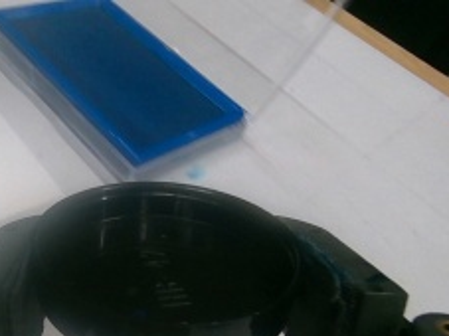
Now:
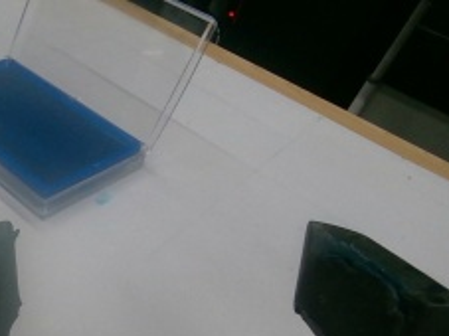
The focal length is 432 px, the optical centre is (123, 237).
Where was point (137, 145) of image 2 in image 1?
[238, 112]
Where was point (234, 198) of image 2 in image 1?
[340, 187]
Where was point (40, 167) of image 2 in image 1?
[132, 128]
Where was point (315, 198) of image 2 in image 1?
[433, 197]
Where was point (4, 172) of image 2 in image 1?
[91, 131]
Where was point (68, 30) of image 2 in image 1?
out of view
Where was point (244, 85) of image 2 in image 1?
[356, 50]
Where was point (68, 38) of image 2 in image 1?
out of view
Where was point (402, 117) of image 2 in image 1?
out of view
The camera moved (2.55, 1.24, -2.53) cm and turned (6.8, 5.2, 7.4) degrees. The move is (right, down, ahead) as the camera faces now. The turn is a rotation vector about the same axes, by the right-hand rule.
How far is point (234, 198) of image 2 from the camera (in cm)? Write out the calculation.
Match in image 1: (340, 187)
Lens distortion: small
With the camera's turn undone = (340, 187) rotated by (-6.8, -5.2, -7.4) degrees = (287, 216)
Disparity in x = 287 - 234 = 53 px
Pixels from centre = 287 - 123 = 164 px
Depth = (focal length * move right - pixels from centre * move ahead) / disparity = (432 * 2.55 - 164 * (-2.53)) / 53 = (1101.6 - (-414.92)) / 53 = 1516.52 / 53 = 28.6 cm
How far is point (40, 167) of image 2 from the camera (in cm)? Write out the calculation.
Match in image 1: (132, 128)
Lens distortion: small
With the camera's turn undone = (132, 128) rotated by (-6.8, -5.2, -7.4) degrees = (82, 183)
Disparity in x = 82 - 40 = 42 px
Pixels from centre = 82 - 123 = -41 px
Depth = (focal length * move right - pixels from centre * move ahead) / disparity = (432 * 2.55 - (-41) * (-2.53)) / 42 = (1101.6 - 103.73) / 42 = 997.87 / 42 = 23.8 cm
